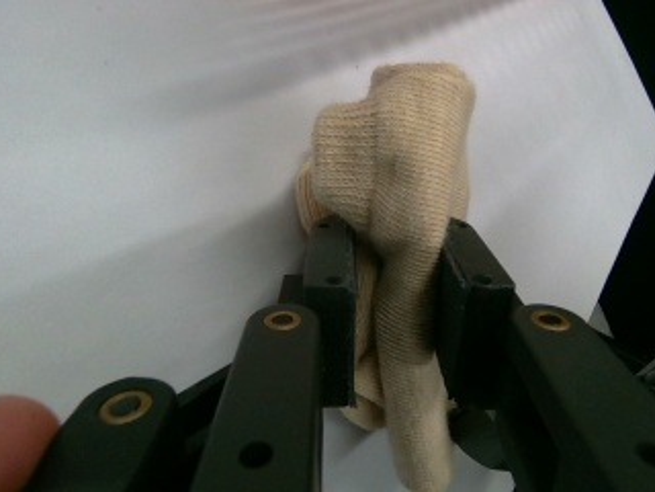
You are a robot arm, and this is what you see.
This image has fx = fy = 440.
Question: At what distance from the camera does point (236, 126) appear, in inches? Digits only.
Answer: 4.4

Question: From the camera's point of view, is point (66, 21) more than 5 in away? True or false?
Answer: False.

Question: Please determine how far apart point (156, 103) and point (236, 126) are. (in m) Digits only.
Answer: 0.019

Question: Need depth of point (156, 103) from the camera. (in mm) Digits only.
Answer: 101

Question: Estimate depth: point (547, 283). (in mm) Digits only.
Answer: 183

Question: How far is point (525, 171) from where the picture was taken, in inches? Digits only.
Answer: 7.7

